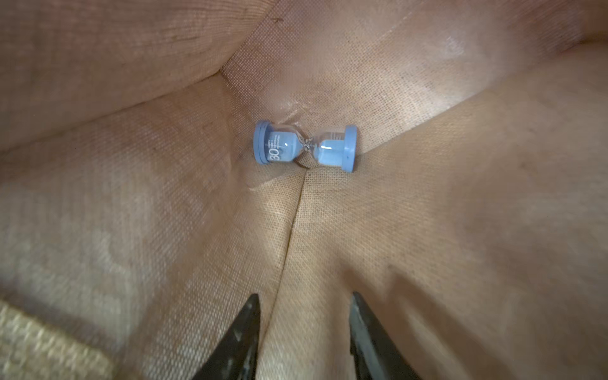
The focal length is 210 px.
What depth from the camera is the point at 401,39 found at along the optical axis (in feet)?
0.574

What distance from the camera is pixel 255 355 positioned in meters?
0.086

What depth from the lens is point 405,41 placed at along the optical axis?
0.573 feet

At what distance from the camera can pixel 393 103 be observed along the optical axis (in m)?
0.193

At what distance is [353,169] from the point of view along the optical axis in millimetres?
219

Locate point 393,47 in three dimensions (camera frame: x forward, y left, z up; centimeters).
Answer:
(17.9, -7.8, 10.8)

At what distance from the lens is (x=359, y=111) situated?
209 millimetres

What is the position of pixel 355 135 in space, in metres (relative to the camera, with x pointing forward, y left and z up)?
(0.192, -0.050, 0.042)

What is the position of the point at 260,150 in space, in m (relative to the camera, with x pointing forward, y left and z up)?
(0.217, 0.041, 0.033)

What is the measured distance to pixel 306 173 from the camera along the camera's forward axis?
0.778ft

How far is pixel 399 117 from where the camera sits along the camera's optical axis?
0.641ft

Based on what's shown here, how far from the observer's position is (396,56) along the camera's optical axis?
0.180 metres
